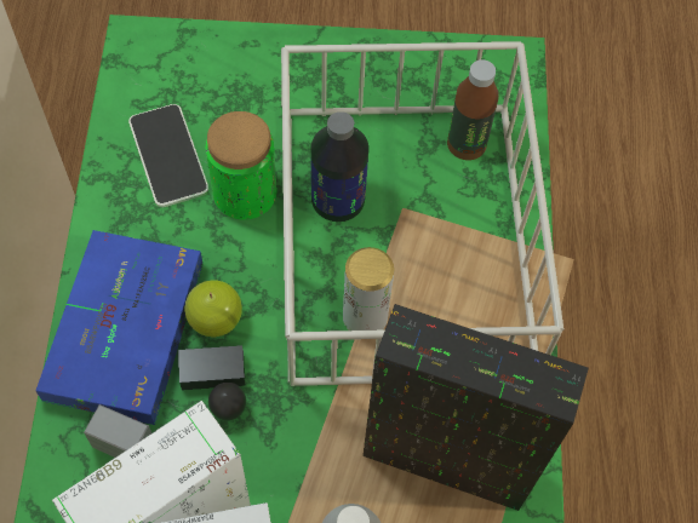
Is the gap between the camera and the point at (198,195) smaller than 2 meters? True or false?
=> true
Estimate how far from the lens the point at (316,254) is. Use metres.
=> Roughly 1.35 meters from the viewpoint.
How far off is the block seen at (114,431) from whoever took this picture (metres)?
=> It's about 1.19 meters away.
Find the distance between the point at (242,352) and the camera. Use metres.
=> The camera is 1.27 meters from the point at (242,352).
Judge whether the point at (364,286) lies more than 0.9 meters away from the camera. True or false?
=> true
